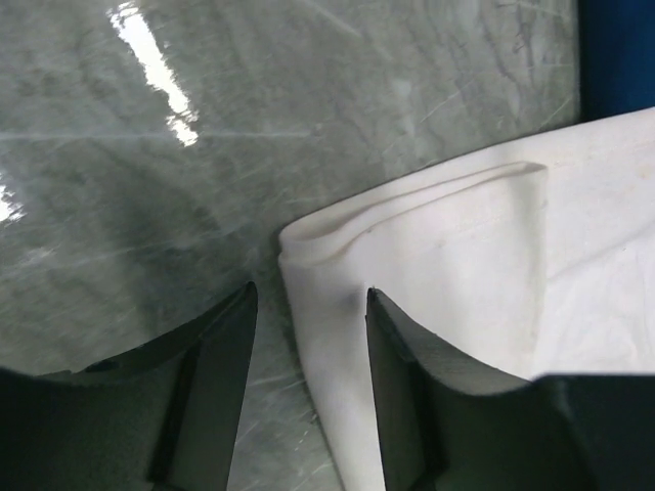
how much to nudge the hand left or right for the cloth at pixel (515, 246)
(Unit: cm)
Right: 9.6 cm
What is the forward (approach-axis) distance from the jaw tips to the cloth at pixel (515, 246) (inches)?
1.6 in
